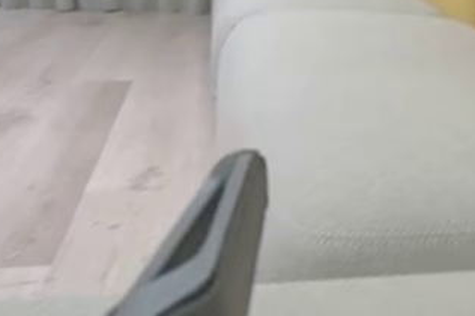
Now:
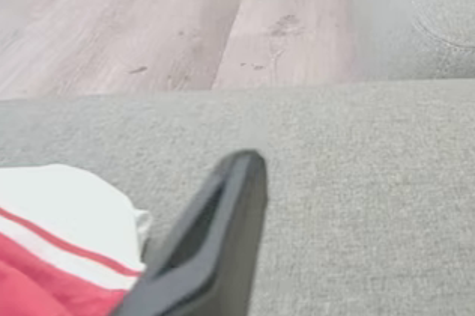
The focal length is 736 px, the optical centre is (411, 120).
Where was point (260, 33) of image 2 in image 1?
[120, 188]
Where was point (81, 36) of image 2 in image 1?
out of view
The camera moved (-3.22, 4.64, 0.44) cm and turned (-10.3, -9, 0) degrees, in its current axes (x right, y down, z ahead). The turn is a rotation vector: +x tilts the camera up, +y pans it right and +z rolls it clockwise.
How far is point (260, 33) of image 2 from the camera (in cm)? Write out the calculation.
Match in image 1: (120, 188)
Lens distortion: small
Without the rotation = (120, 188) rotated by (10.3, 9, 0) degrees = (247, 55)
Shift in y = 55 − 33 = 22 px
Pixels from centre = 55 − 120 = -65 px
Depth = (focal length × move down − pixels from centre × move ahead) / shift = (736 × 4.64 − (-65) × 0.44) / 22 = (3415.04 − (-28.6)) / 22 = 3443.64 / 22 = 156.5 cm
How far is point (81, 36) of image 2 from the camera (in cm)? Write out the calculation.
Match in image 1: out of view, so can't triangulate
Depth by eye ≈ 151.8 cm
